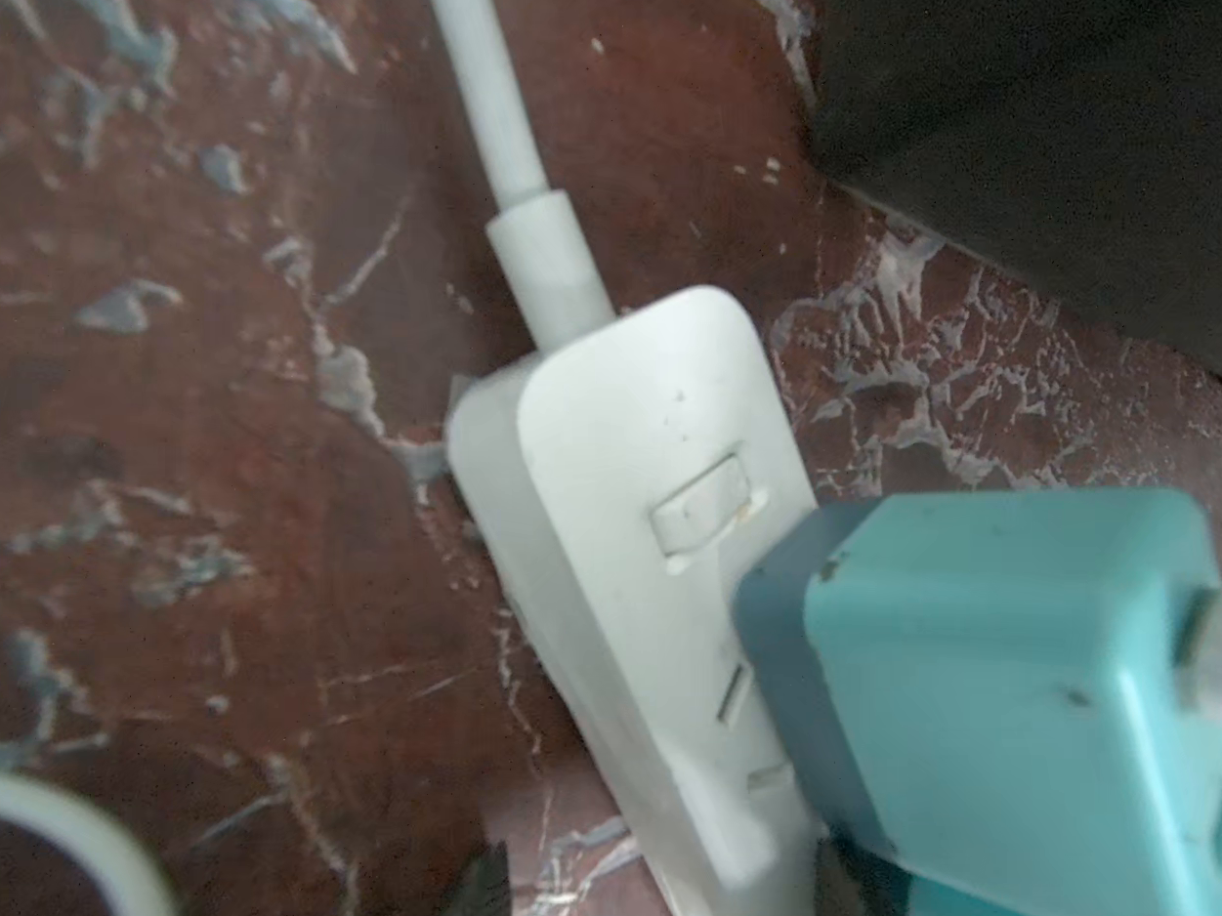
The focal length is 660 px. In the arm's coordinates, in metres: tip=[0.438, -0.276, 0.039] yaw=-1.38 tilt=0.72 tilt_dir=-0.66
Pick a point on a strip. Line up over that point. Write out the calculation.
Strip: at (633, 483)
Going straight down, the gripper lands at: (634, 851)
Gap right in the picture ≈ -0.010 m
Gap up in the picture ≈ 0.052 m
Picture right, in the arm's axes = (cos(yaw), sin(yaw)) = (cos(-1.38), sin(-1.38)) = (0.190, -0.982)
Picture up, in the arm's axes = (-sin(yaw), cos(yaw)) = (0.982, 0.190)
Move = gap right × picture right + gap up × picture up = -0.010 × (0.190, -0.982) + 0.052 × (0.982, 0.190) = (0.049, 0.020) m
Target = tip + move = (0.438, -0.276) + (0.049, 0.020) = (0.487, -0.256) m
Distance to move = √(0.049² + 0.020²) = 0.053 m
Already lined up (within 0.02 m)? 0.053 ≥ 0.02, so no
